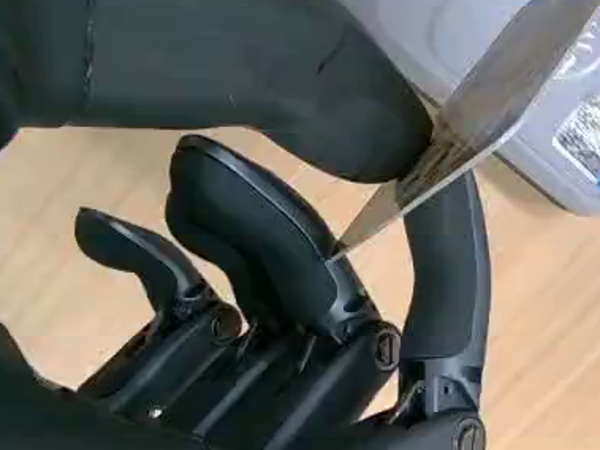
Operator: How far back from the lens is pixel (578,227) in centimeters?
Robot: 24.5cm
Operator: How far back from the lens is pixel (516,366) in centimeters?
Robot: 25.9cm
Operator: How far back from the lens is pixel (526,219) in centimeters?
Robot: 24.4cm
